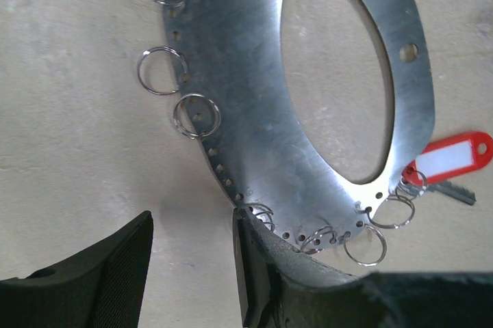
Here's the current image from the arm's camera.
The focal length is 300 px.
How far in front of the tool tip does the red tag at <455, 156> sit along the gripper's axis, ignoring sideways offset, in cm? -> 3.1 centimeters
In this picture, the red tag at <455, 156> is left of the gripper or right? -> right
